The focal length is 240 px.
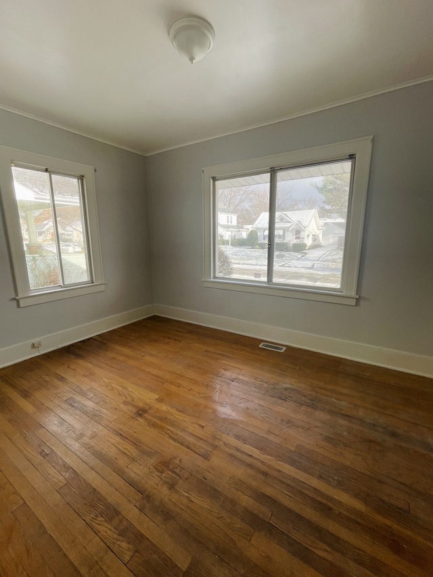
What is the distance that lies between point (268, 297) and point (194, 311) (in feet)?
4.23

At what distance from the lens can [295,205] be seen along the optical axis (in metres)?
2.89

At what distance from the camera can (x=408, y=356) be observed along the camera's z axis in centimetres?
249

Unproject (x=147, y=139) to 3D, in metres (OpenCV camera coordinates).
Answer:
(-0.95, -2.06, 3.35)

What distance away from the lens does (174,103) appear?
2455mm

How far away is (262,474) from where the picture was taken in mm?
1438

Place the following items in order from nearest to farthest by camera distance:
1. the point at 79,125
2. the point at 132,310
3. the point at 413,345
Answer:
the point at 413,345 < the point at 79,125 < the point at 132,310

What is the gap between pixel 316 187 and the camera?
108 inches

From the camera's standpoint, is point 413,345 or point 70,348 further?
point 70,348

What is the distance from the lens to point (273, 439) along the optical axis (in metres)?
1.69

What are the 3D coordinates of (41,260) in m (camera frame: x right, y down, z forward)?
(-2.09, -0.34, 2.90)

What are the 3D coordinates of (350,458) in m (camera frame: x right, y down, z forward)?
(0.85, 1.08, 1.54)

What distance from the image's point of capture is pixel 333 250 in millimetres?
2752

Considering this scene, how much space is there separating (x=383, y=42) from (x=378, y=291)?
79.3 inches

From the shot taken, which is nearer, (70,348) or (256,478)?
(256,478)

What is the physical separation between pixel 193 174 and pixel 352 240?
2329mm

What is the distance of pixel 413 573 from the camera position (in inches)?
39.6

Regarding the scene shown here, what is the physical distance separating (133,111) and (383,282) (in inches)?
126

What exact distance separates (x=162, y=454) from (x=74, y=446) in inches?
24.0

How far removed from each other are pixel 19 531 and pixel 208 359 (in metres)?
1.88

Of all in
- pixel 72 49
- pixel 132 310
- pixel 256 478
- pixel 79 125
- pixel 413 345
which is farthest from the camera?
pixel 132 310

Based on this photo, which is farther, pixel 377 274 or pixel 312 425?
pixel 377 274

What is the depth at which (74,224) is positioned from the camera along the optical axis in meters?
3.19
